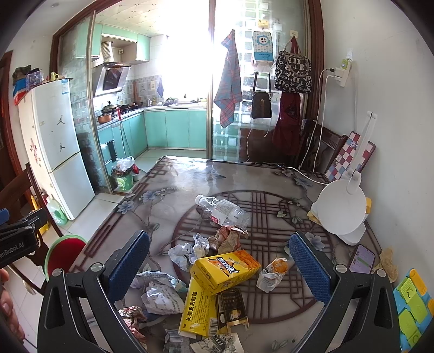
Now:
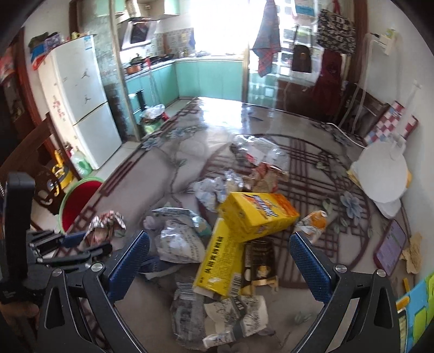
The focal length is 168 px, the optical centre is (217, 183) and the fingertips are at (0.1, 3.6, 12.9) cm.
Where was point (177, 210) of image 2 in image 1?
[157, 274]
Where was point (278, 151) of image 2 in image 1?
[239, 210]
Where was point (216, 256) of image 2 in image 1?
[193, 307]
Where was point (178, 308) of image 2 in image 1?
[170, 348]
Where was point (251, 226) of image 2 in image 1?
[216, 284]
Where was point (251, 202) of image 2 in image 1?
[215, 264]
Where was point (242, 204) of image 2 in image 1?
[208, 268]
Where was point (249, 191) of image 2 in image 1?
[214, 251]
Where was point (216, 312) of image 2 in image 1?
[201, 348]
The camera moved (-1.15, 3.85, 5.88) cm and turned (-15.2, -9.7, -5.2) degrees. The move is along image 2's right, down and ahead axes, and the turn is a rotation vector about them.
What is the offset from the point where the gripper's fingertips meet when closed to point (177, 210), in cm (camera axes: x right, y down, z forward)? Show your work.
Same point in image 1: (157, 274)
Lens distortion: too large to triangulate
Depth by eye ≈ 23.2 cm
Right of the camera ≈ -5.7 cm
Down from the camera ≈ 3.9 cm
Offset = (right, down, depth) − fingertips = (-5.7, 3.9, 23.2) − (0.1, 3.6, 12.9) = (-5.8, 0.3, 10.3) cm
Would closing now pinch that exact spot? no
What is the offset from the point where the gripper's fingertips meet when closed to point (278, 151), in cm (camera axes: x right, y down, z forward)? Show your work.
Same point in image 1: (239, 210)
Lens distortion: too large to triangulate
Depth by eye ≈ 33.8 cm
Right of the camera ≈ 13.1 cm
Down from the camera ≈ -6.9 cm
Offset = (right, down, depth) − fingertips = (13.1, -6.9, 33.8) − (0.1, 3.6, 12.9) = (13.0, -10.5, 20.9) cm
Would closing now pinch that exact spot? no
